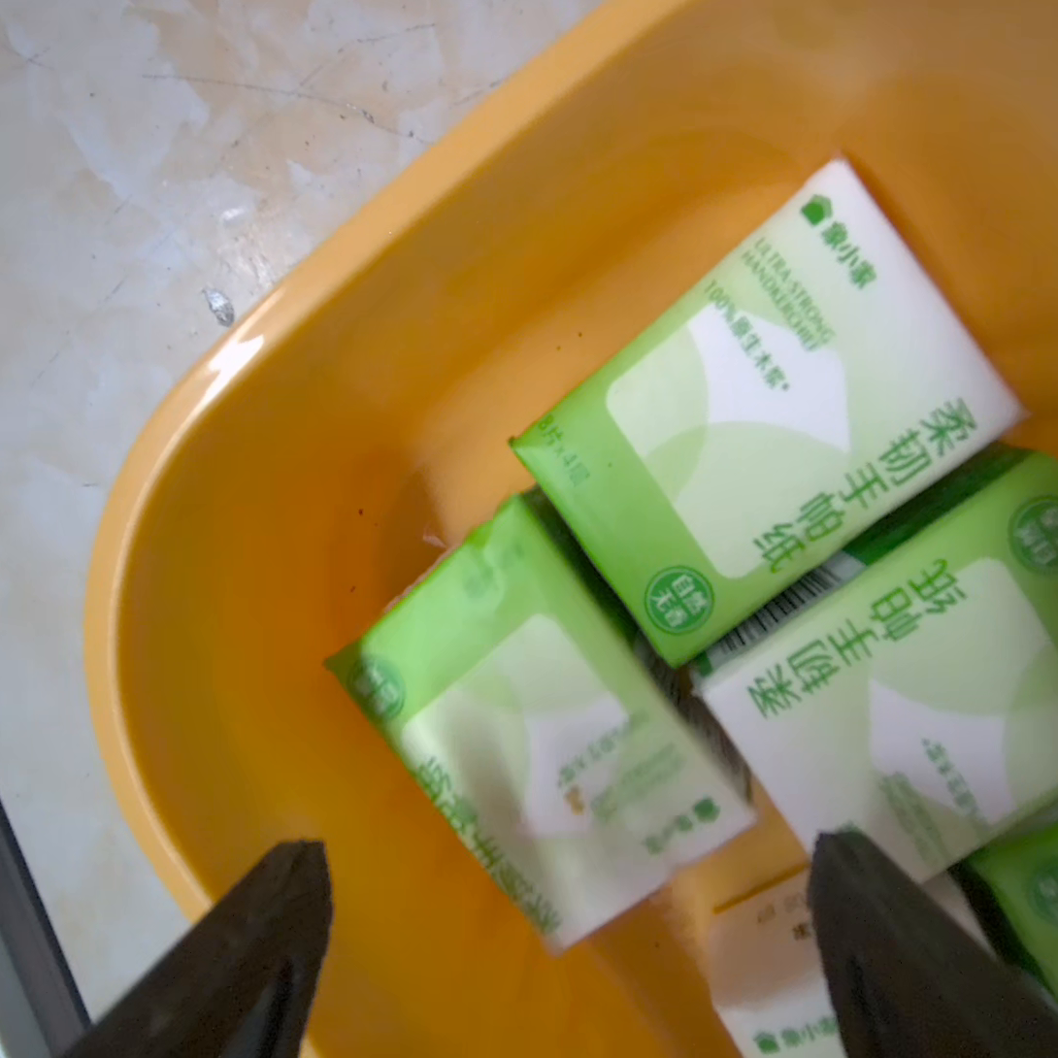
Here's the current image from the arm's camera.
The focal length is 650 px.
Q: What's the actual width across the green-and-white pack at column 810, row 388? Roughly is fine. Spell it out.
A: Forty-eight millimetres
